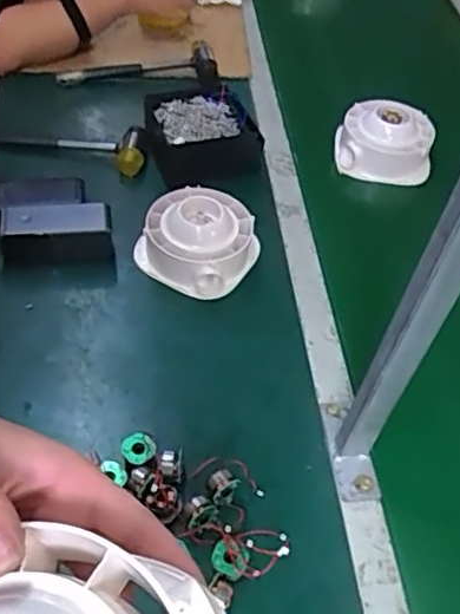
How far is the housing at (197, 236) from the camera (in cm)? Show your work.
Opposite edges: (133, 248), (261, 248)
True size ≈ 15.7 cm
Apparent size = 261 − 133 = 128 px
Focal length ≈ 680 px
Depth = focal length × true size ÷ apparent size = 680 × 15.7 ÷ 128 = 83.4 cm
